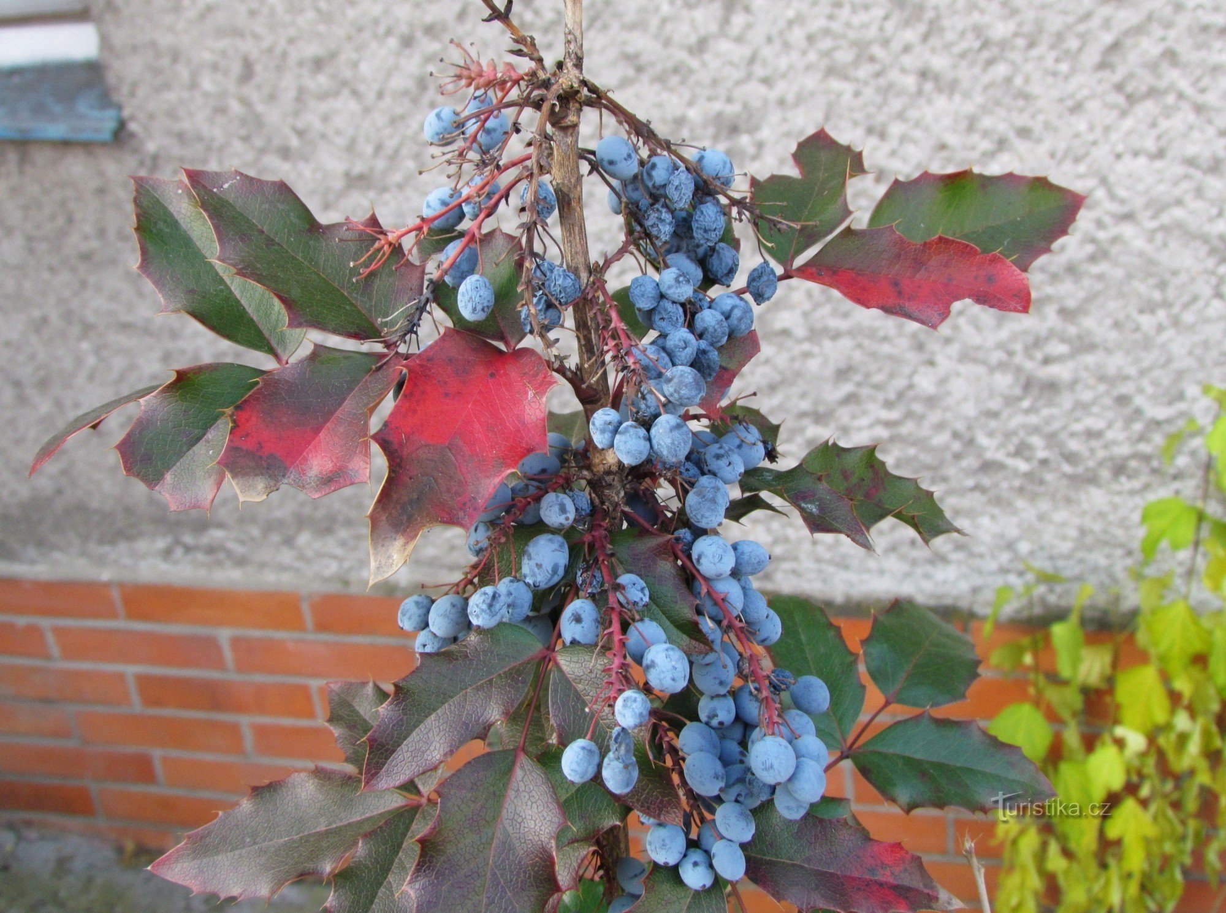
From where this photo was taken, how far away is the green leaf at x=279, y=836?
Answer: About 0.302 meters
How far back from the lens is the red leaf at x=453, y=440?
Answer: About 0.226 meters
Need to know the nearer one: the spot at x=666, y=589 or the spot at x=1003, y=767.
Answer: The spot at x=666, y=589
Estimate how far the red leaf at x=453, y=440 lies from the green leaf at x=279, y=836 in the physical scene.
Answer: About 0.141 meters
Report the depth value at the spot at x=394, y=516.
Answer: About 0.225 meters
What's the distance from my viewpoint to the spot at x=417, y=697?
Answer: About 0.252 meters
Straight-line distance, the spot at x=666, y=589 to the spot at x=417, y=697?
Answer: About 0.060 meters
